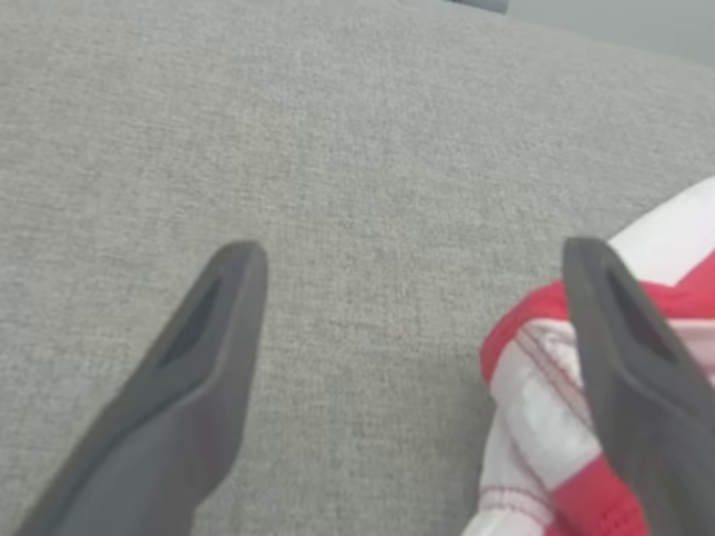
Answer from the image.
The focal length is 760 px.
**Ranking the point at (171,210) and the point at (441,501) by distance from the camera, which comes out farther?**
the point at (171,210)

**The point at (51,85) or the point at (299,370), farther from camera?**
the point at (51,85)

**Along the viewing direction, how far away is the point at (349,282)?**
7.3 inches

**Which is at less depth: the point at (287,271) or the point at (164,87)?**
the point at (287,271)

